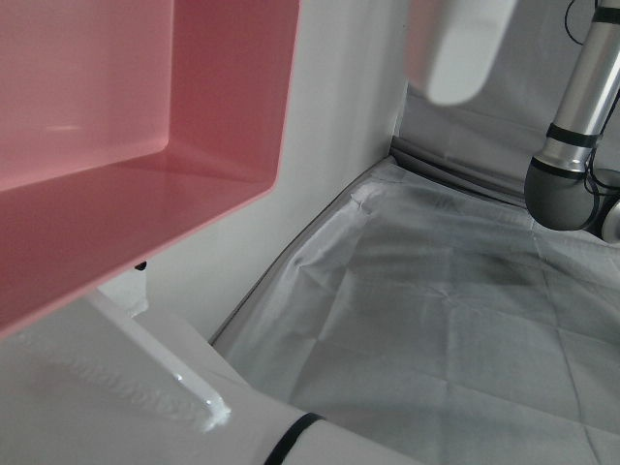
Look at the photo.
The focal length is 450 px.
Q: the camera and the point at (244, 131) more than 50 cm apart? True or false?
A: false
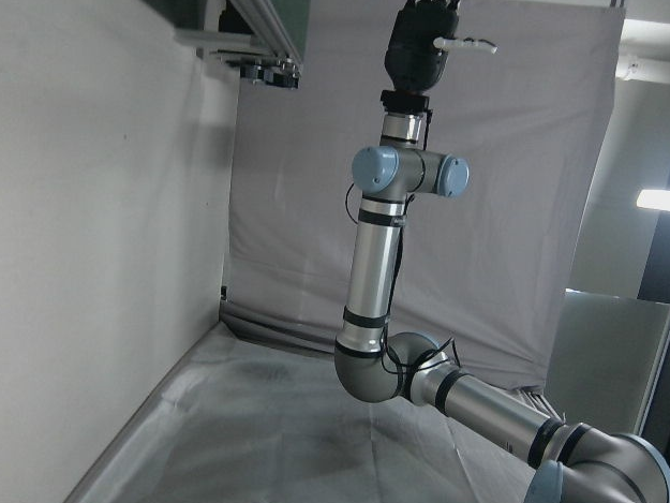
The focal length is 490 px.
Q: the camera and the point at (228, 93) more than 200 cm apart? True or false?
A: false
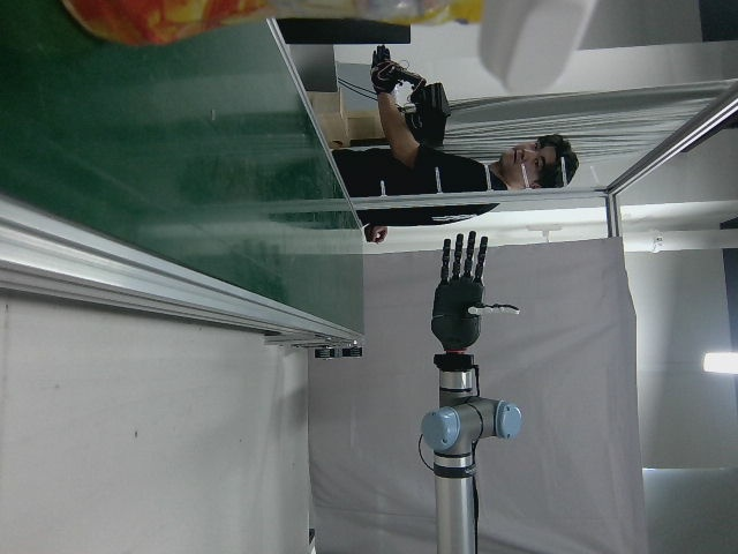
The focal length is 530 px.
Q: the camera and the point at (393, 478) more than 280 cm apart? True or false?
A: false
